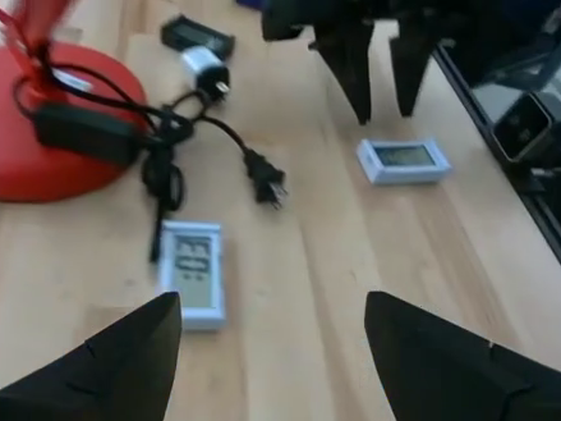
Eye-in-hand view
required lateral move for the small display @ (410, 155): Right.
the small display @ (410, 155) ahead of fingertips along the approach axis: 8.9 in.
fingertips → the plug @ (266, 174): 6.7 in.
